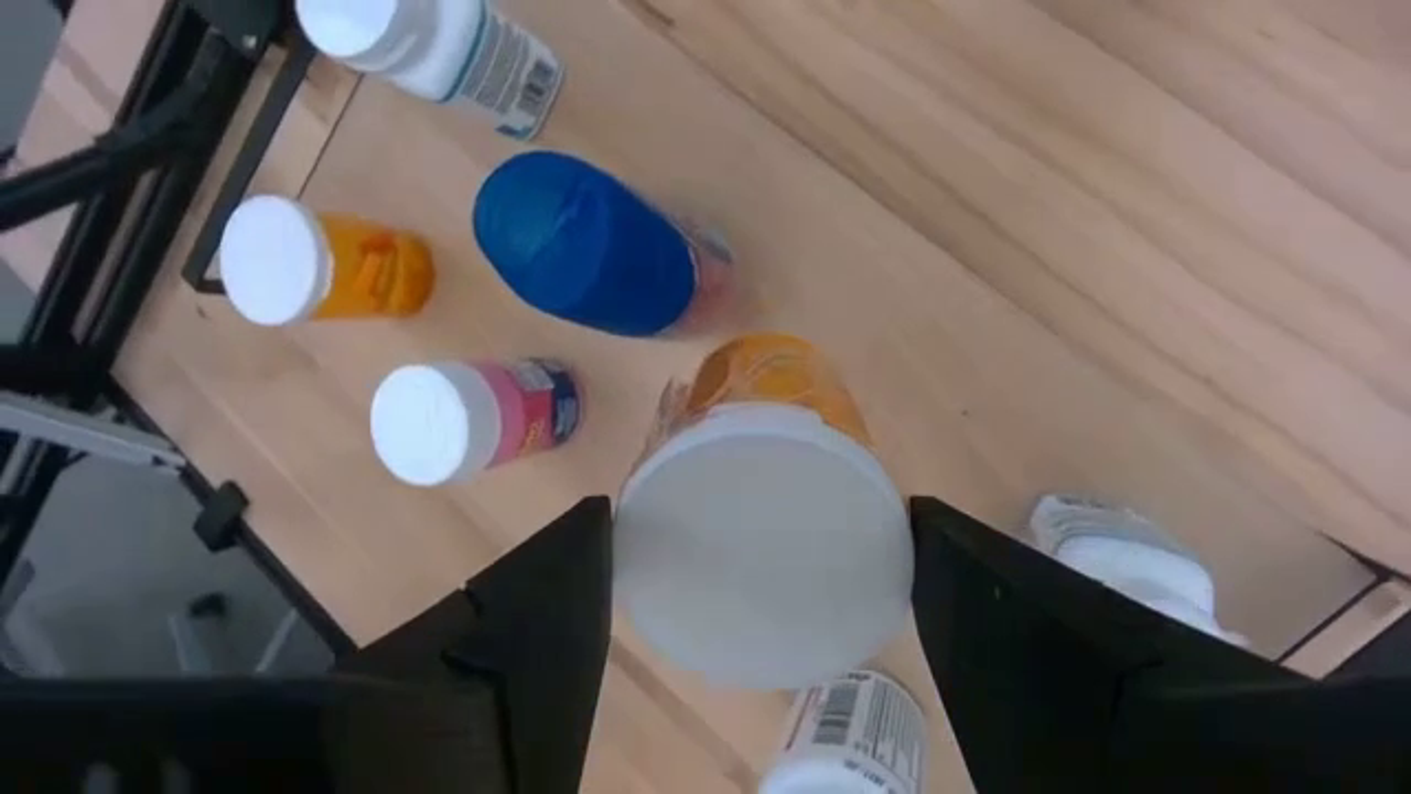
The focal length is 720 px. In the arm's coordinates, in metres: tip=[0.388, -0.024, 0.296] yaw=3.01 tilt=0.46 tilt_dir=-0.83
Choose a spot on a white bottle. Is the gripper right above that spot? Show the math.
White bottle: pixel (444, 45)
Where the gripper would land: (766, 524)
Gap right in the picture ~ -0.129 m
Gap up in the picture ~ 0.122 m
Picture right, in the arm's axes = (cos(yaw), sin(yaw)) = (cos(3.01), sin(3.01)) = (-0.991, 0.131)
Picture up, in the arm's axes = (-sin(yaw), cos(yaw)) = (-0.131, -0.991)
Move = gap right * picture right + gap up * picture up = -0.129 * (-0.991, 0.131) + 0.122 * (-0.131, -0.991) = (0.112, -0.138) m
New position = tip + move = (0.388, -0.024) + (0.112, -0.138) = (0.500, -0.162) m
Length of the move = sqrt(0.112**2 + (-0.138)**2) = 0.178 m
Lined up (within 0.02 m)? 0.178 >= 0.02, so no
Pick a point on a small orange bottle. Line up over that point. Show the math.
Small orange bottle: pixel (311, 265)
Where the gripper would land: (766, 524)
Gap right in the picture ~ -0.183 m
Gap up in the picture ~ 0.055 m
Picture right, in the arm's axes = (cos(yaw), sin(yaw)) = (cos(3.01), sin(3.01)) = (-0.991, 0.131)
Picture up, in the arm's axes = (-sin(yaw), cos(yaw)) = (-0.131, -0.991)
Move = gap right * picture right + gap up * picture up = -0.183 * (-0.991, 0.131) + 0.055 * (-0.131, -0.991) = (0.174, -0.078) m
New position = tip + move = (0.388, -0.024) + (0.174, -0.078) = (0.562, -0.102) m
Length of the move = sqrt(0.174**2 + (-0.078)**2) = 0.191 m
Already lined up (within 0.02 m)? 0.191 >= 0.02, so no
